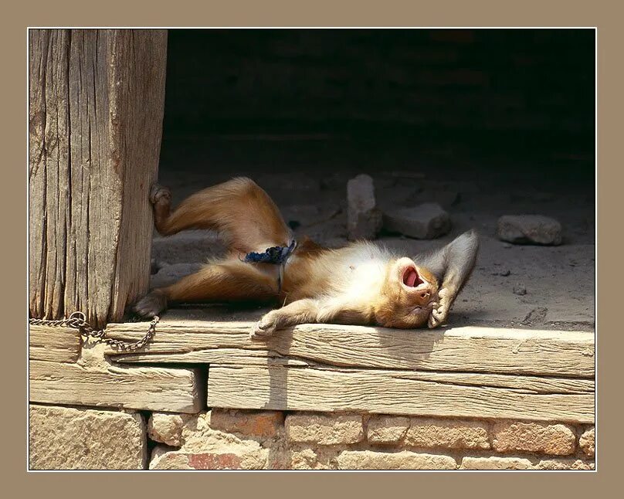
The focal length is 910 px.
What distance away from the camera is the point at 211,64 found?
1024 cm

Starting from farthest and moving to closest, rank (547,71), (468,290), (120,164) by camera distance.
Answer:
(547,71) > (468,290) > (120,164)

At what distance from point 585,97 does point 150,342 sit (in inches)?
250

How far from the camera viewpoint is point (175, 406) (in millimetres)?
5406

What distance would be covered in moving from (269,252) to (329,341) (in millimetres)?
849

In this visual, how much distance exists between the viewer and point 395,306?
5180mm

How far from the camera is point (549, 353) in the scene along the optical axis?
200 inches

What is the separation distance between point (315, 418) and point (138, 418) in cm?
107

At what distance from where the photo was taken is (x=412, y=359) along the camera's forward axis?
5.21 meters

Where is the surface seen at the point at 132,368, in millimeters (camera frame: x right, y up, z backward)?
(-1069, -706, -5430)

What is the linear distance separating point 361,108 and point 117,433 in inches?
220

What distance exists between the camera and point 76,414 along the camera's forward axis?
548 centimetres

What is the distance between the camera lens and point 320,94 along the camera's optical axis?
1010 cm

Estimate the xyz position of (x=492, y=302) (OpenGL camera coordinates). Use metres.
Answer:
(1.19, -0.35, -6.02)

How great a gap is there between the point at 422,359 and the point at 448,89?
5422 millimetres

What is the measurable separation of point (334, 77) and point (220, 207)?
454 centimetres

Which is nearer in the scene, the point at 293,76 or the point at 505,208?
the point at 505,208

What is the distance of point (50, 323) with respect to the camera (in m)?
5.35

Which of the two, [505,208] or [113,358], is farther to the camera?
[505,208]

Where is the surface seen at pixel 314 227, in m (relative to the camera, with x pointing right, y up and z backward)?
(0.02, 0.19, -7.97)

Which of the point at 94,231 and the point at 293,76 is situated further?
the point at 293,76

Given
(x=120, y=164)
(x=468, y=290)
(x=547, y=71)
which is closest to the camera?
(x=120, y=164)

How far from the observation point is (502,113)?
9930 millimetres
